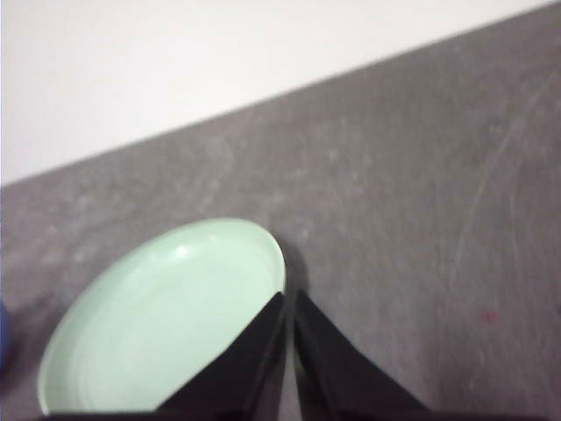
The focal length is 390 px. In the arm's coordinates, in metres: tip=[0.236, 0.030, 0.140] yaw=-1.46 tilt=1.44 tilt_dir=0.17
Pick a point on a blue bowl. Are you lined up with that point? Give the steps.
Blue bowl: at (3, 338)
Going straight down, the gripper lands: below the picture
Error right in the picture ~ -0.294 m
Error up in the picture ~ 0.148 m
Picture right, in the arm's axes = (cos(yaw), sin(yaw)) = (cos(-1.46), sin(-1.46)) = (0.111, -0.994)
Picture up, in the arm's axes = (-sin(yaw), cos(yaw)) = (0.994, 0.111)
Move = error right * picture right + error up * picture up = -0.294 * (0.111, -0.994) + 0.148 * (0.994, 0.111) = (0.114, 0.309) m
New position = tip + move = (0.236, 0.030) + (0.114, 0.309) = (0.350, 0.339) m
Length of the move = sqrt(0.114**2 + 0.309**2) = 0.329 m
Lined up (within 0.02 m)? 0.329 >= 0.02, so no
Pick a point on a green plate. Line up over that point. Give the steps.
Green plate: at (166, 316)
Going straight down, the gripper lands: below the picture
Error right in the picture ~ -0.152 m
Error up in the picture ~ 0.152 m
Picture right, in the arm's axes = (cos(yaw), sin(yaw)) = (cos(-1.46), sin(-1.46)) = (0.111, -0.994)
Picture up, in the arm's axes = (-sin(yaw), cos(yaw)) = (0.994, 0.111)
Move = error right * picture right + error up * picture up = -0.152 * (0.111, -0.994) + 0.152 * (0.994, 0.111) = (0.134, 0.168) m
New position = tip + move = (0.236, 0.030) + (0.134, 0.168) = (0.370, 0.198) m
Length of the move = sqrt(0.134**2 + 0.168**2) = 0.215 m
Lined up to begin with (within 0.02 m)? 0.215 >= 0.02, so no
